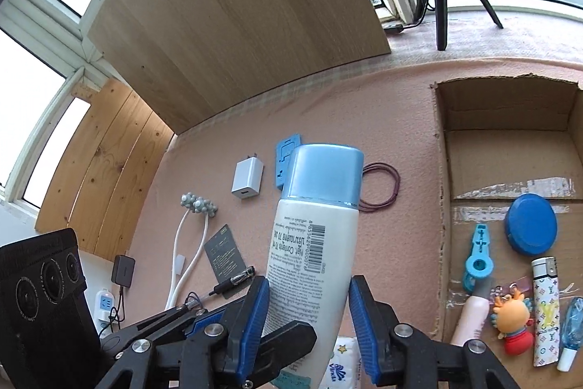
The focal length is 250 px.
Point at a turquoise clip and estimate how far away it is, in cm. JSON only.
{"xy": [479, 266], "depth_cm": 14.4}
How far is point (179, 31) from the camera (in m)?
0.315
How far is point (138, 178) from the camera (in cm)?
52.1
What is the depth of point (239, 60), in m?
0.368
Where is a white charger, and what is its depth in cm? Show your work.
Position in the image: (246, 182)
Edge pixels: (244, 198), (251, 157)
Size in pixels = √((251 - 244)² + (198 - 157)²) = 42 px
Real size ≈ 5.4 cm
Distance from the camera = focal length · real size / size in pixels = 250 · 5.4 / 42 = 32.1 cm
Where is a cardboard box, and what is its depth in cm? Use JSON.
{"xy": [512, 136], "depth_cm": 17.3}
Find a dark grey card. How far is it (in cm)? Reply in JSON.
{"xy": [221, 250], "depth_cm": 31.3}
